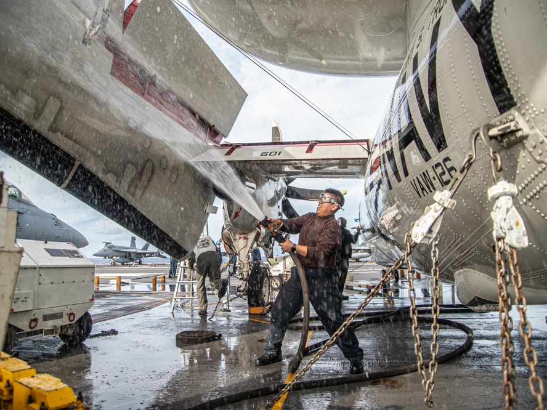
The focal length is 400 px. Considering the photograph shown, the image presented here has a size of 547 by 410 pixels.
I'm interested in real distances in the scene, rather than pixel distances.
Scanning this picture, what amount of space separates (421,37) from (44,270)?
4497mm

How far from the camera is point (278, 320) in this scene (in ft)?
13.9

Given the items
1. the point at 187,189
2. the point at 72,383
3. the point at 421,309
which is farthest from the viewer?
the point at 421,309

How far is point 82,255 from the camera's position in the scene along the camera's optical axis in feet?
17.9

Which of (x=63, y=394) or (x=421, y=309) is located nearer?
(x=63, y=394)

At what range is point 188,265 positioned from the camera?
9.28 metres

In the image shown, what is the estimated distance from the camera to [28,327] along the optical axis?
14.2ft

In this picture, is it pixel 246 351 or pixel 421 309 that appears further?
pixel 421 309

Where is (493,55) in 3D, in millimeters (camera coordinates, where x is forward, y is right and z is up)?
(2047, 1125, 768)

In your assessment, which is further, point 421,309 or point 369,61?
point 421,309

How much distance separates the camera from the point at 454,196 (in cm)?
269

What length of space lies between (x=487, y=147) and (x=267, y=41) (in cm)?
480

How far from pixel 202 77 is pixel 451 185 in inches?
164

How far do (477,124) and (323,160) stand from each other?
197 inches

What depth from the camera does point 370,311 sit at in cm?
825

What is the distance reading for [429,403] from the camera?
2052mm

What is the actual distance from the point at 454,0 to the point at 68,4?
9.72 ft

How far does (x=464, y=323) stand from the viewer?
6970 millimetres

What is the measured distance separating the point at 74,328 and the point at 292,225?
3124mm

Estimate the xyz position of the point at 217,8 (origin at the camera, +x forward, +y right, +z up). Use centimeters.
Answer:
(556, -77, 270)

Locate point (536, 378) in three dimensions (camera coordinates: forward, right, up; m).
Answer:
(1.50, 0.99, -0.65)

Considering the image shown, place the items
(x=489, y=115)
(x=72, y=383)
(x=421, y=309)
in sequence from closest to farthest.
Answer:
(x=489, y=115) < (x=72, y=383) < (x=421, y=309)

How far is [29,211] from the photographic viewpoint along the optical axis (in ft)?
44.9
